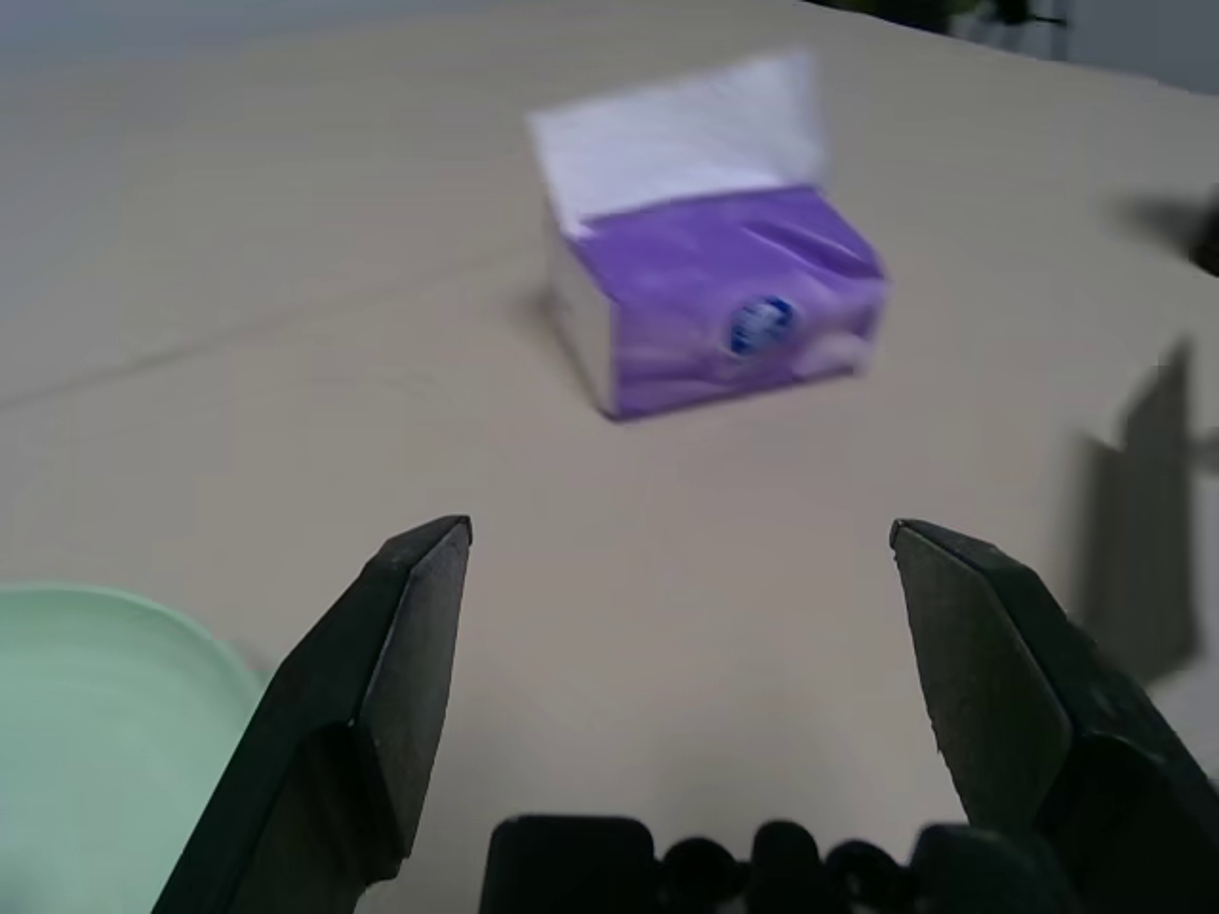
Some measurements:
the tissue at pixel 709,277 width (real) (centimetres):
12
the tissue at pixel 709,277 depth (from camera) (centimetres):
28
